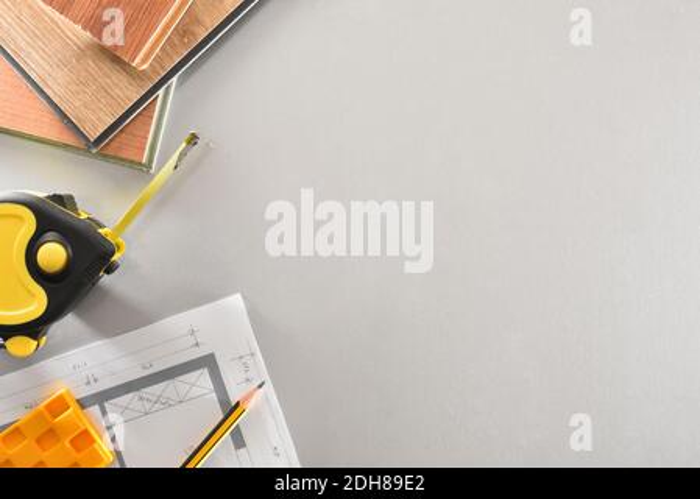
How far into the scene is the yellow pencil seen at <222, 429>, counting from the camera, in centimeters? around 52.6 cm
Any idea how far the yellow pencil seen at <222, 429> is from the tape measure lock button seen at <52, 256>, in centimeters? around 12.1 cm
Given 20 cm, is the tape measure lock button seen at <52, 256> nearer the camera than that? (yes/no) no
